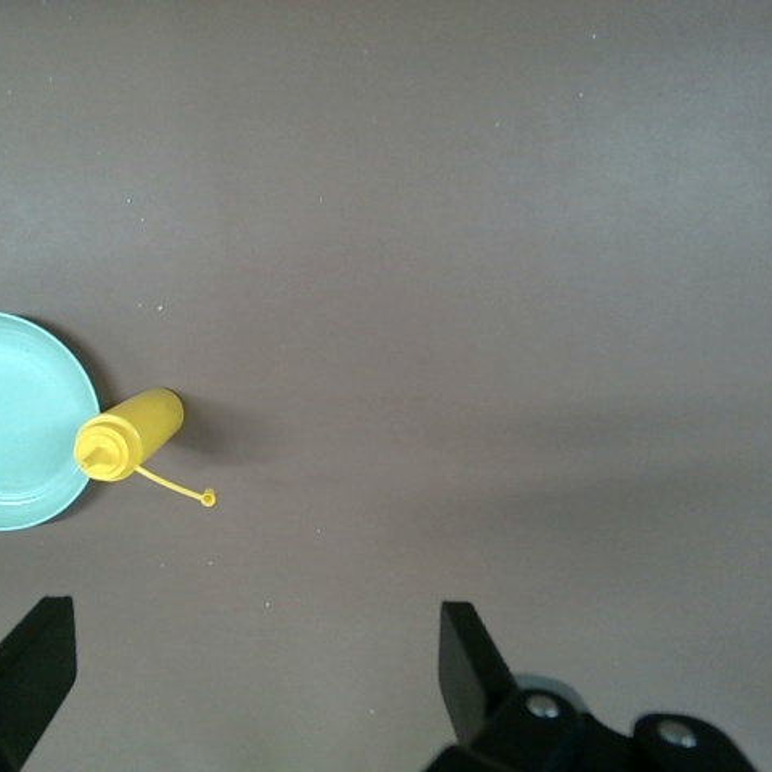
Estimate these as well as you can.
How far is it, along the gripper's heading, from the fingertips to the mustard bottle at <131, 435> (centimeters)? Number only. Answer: 26.4
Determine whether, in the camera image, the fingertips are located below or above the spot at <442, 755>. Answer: above
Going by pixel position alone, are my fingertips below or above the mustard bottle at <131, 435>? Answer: below
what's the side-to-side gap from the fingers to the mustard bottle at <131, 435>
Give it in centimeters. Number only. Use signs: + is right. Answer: -10.5
